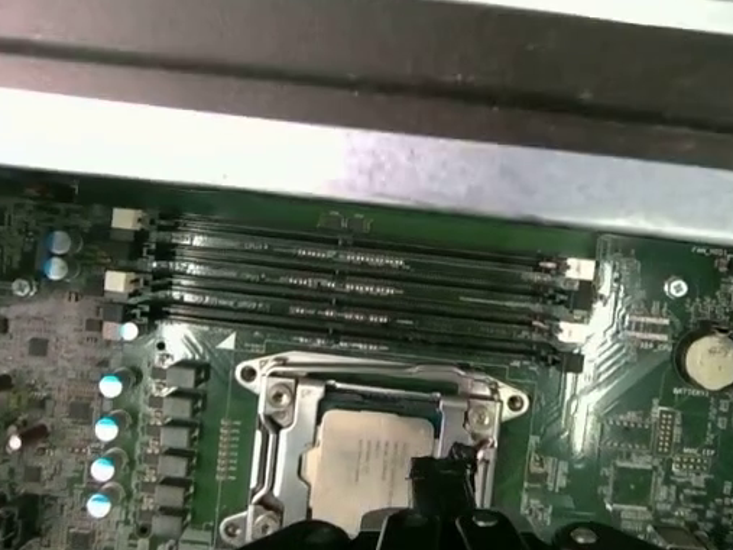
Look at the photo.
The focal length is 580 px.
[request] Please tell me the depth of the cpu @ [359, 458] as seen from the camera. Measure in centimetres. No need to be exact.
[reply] 20 cm
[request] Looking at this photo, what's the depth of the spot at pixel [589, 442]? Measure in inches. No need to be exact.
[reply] 8 in
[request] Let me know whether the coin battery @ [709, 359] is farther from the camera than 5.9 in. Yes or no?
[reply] Yes
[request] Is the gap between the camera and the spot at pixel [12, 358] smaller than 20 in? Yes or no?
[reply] Yes
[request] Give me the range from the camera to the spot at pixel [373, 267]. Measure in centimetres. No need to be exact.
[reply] 20 cm
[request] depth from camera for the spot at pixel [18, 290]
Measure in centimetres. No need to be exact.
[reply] 21 cm
